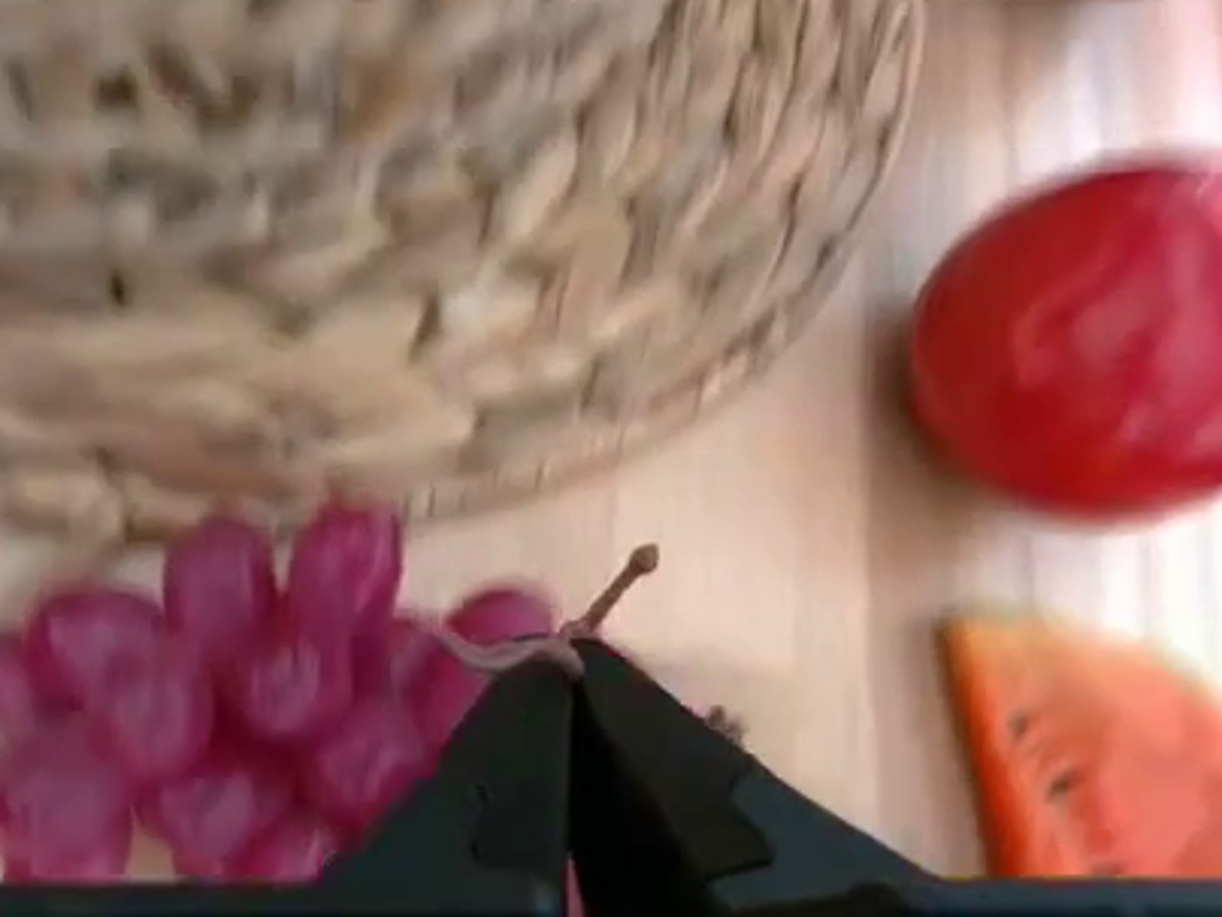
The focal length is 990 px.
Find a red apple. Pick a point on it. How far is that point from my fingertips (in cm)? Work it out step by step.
Where the fingertips would meet: pixel (574, 668), depth ≈ 10.9 cm
Red apple: pixel (1135, 313), depth ≈ 18.5 cm
Forward = object depth - fingertip depth = 18.5 - 10.9 = 7.6 cm
Right of the fingertips ≈ 11.4 cm
Down from the fingertips ≈ -5.4 cm
Total distance = √(forward² + right² + down²) = √(7.6² + 11.4² + (-5.4)²) = 14.7 cm
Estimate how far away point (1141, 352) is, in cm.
18.6
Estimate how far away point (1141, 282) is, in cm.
18.5
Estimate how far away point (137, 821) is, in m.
0.150
